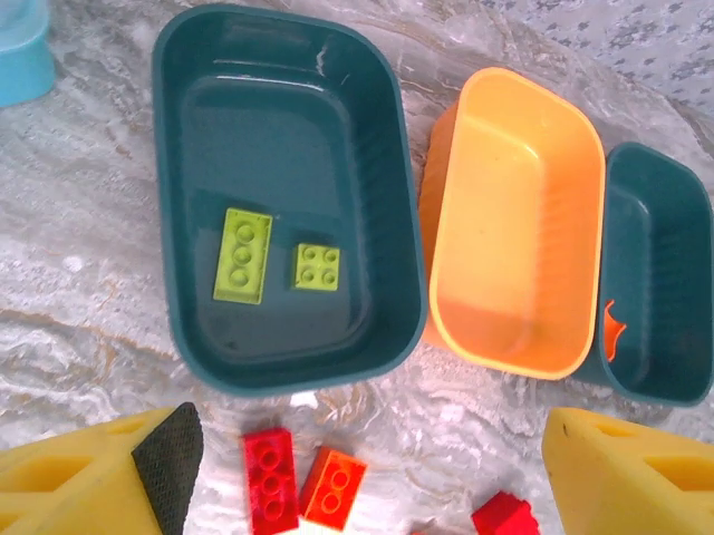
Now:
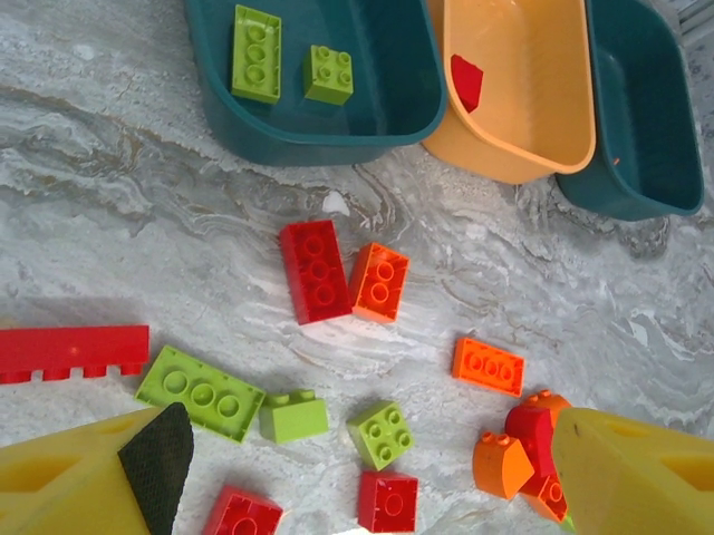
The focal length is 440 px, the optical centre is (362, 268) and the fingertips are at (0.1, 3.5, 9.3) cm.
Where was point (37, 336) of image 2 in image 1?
out of view
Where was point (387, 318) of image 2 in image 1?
[336, 527]
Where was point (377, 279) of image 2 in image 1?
[330, 488]
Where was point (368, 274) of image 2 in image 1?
[321, 485]
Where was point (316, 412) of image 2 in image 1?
out of view
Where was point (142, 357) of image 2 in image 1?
out of view
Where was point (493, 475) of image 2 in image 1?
out of view
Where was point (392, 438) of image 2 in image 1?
out of view
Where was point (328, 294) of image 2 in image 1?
[277, 508]
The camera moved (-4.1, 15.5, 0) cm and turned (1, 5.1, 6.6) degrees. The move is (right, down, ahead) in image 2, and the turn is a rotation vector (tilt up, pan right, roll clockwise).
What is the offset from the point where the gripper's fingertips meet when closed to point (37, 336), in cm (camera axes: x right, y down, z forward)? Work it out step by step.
Same point in image 1: out of view, so can't triangulate
Estimated depth: about 19.7 cm
Right of the camera: about -14.8 cm
Down from the camera: about 3.1 cm
From the fingertips = (right, down, depth) - fingertips = (-14.8, 3.1, 19.7) - (0.1, 3.5, 9.3) = (-14.9, -0.4, 10.4) cm
Is that point where the fingertips would close? no
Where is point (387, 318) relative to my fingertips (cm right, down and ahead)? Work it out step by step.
Same point in image 1: (336, 527)
Lens distortion: small
Without the rotation = (336, 527) rotated by (-1, -5.1, -6.6) degrees = (327, 543)
Disparity in y = 543 - 318 = 225 px
Pixels from centre = 543 - 268 = 275 px
Depth = (focal length * move down - pixels from centre * move ahead) / disparity = (440 * 15.5 - 275 * 0) / 225 = (6820 - 0) / 225 = 6820 / 225 = 30.3 cm
Right of the camera = (x - centre x) * depth / focal length = (387 - 362) * 30.3 / 440 = 1.7 cm
Down from the camera = (y - centre y) * depth / focal length = (318 - 268) * 30.3 / 440 = 3.4 cm
From the fingertips = (right, down, depth) - fingertips = (1.7, 3.4, 30.3) - (0.1, 3.5, 9.3) = (1.6, -0.1, 21.0) cm
Is that point where the fingertips would close? no
